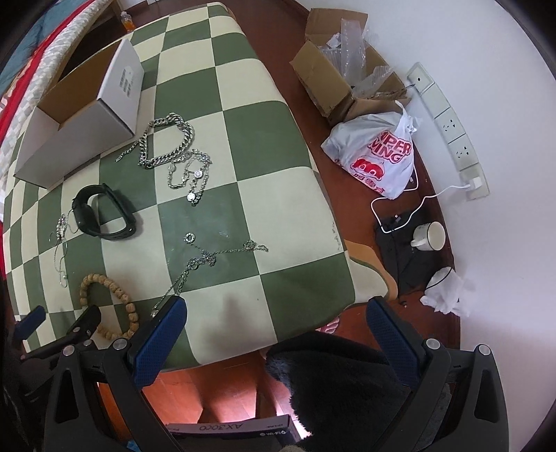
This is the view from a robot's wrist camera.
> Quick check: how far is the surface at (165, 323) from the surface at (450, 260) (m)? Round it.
Estimated: 0.82m.
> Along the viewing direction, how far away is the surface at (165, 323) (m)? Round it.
Around 0.08m.
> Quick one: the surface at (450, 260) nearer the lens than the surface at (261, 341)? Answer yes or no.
No.
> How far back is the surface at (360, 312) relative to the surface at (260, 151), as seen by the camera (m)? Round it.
Estimated 0.44m.
